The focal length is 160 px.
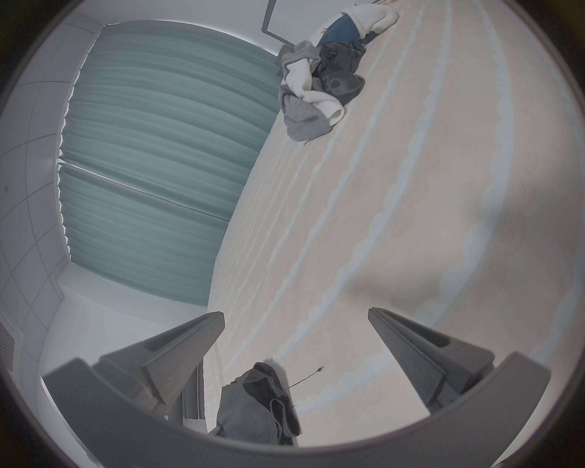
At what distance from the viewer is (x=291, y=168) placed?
363mm

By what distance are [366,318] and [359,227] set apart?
0.271ft

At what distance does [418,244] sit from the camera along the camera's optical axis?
94 millimetres

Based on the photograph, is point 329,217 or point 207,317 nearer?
point 207,317

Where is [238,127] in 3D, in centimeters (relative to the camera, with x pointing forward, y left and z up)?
(122.7, 49.1, 96.8)

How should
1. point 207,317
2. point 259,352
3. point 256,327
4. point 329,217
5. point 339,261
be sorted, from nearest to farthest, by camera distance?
point 207,317 → point 339,261 → point 329,217 → point 259,352 → point 256,327

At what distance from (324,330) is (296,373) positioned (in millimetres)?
73

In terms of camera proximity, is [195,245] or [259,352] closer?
[259,352]

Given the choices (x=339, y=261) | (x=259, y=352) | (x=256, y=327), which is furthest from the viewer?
(x=256, y=327)

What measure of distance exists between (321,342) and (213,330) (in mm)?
112

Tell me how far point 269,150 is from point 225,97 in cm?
95.8

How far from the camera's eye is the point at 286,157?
16.72 inches

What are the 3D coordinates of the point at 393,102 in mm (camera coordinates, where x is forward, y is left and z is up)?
(137, -124, 162)

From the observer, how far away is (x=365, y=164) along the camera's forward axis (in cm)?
16.1

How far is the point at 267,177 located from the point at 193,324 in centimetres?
56.9

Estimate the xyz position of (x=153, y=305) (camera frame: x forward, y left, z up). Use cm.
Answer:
(175.8, 208.7, -106.4)

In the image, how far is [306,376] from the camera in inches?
5.33

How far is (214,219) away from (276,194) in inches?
58.04

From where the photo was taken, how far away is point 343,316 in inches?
5.12

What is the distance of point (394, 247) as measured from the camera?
0.111m

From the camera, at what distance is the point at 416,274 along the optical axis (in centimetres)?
9.0

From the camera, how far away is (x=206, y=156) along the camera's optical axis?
4.176 ft
